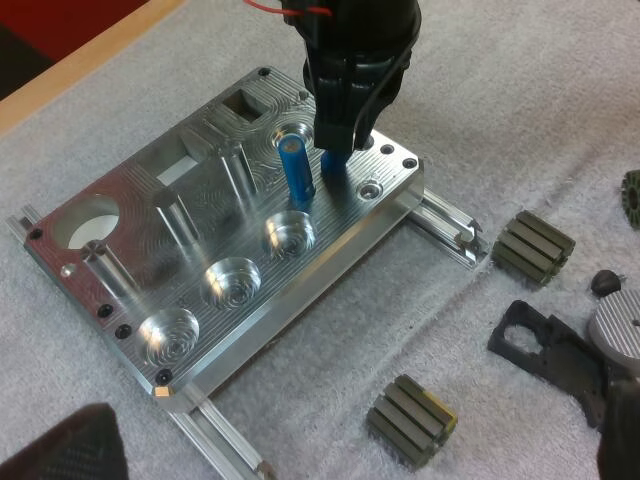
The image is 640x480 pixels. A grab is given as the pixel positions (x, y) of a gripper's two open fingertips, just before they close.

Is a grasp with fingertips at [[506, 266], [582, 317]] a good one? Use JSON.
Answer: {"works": false, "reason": "finger_hits_object"}

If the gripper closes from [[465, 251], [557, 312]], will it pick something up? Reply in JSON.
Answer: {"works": false, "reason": "slips"}

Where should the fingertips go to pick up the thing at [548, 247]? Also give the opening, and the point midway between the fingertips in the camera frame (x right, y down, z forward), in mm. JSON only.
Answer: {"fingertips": [[485, 229], [574, 290]], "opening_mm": 74, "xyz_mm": [136, 5, 425]}

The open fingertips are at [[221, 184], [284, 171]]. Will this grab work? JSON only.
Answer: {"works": false, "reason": "finger_hits_object"}

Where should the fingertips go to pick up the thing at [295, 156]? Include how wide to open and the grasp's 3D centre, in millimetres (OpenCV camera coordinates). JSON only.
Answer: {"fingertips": [[271, 181], [326, 172]], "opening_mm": 38, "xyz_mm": [-23, -50, 412]}

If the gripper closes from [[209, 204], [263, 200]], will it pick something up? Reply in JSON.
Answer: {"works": false, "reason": "slips"}

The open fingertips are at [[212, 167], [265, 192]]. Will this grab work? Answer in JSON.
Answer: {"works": true}

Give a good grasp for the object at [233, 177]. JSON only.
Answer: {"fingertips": [[213, 179], [266, 177]]}

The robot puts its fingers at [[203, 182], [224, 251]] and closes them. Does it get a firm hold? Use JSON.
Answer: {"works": false, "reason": "slips"}

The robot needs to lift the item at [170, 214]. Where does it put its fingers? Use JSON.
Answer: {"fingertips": [[155, 239], [206, 211]]}

